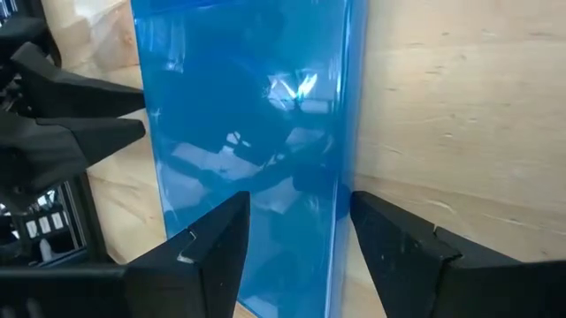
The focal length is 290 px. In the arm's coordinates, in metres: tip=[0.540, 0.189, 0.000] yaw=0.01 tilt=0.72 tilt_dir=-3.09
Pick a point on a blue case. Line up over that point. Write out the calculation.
Blue case: pixel (252, 61)
Spot straight below the gripper: (330, 194)
Error right in the image ≈ -0.045 m
Error up in the image ≈ 0.050 m
Image right, in the arm's axes = (cos(yaw), sin(yaw)) = (cos(0.01), sin(0.01)) = (1.000, 0.010)
Image up, in the arm's axes = (-sin(yaw), cos(yaw)) = (-0.010, 1.000)
Move = error right · image right + error up · image up = -0.045 · (1.000, 0.010) + 0.050 · (-0.010, 1.000) = (-0.045, 0.050) m
New position = tip + move = (0.540, 0.189) + (-0.045, 0.050) = (0.495, 0.239) m
Length of the move = √((-0.045)² + 0.050²) = 0.067 m
Lined up already (within 0.02 m)? 0.067 ≥ 0.02, so no
